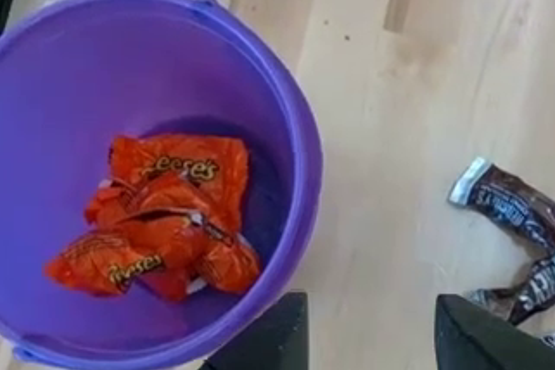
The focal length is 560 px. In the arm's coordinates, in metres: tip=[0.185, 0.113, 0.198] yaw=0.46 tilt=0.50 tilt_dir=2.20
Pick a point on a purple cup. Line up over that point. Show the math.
Purple cup: at (25, 163)
Going straight down, the gripper lands at: (377, 306)
Offset right in the picture ≈ -0.158 m
Offset up in the picture ≈ 0.065 m
Picture right, in the arm's axes = (cos(yaw), sin(yaw)) = (cos(0.46), sin(0.46)) = (0.896, 0.444)
Picture up, in the arm's axes = (-sin(yaw), cos(yaw)) = (-0.444, 0.896)
Move = offset right × picture right + offset up × picture up = -0.158 × (0.896, 0.444) + 0.065 × (-0.444, 0.896) = (-0.170, -0.012) m
Target = tip + move = (0.185, 0.113) + (-0.170, -0.012) = (0.015, 0.101) m
Length of the move = √((-0.170)² + (-0.012)²) = 0.170 m
Already lined up (within 0.02 m)? 0.170 ≥ 0.02, so no
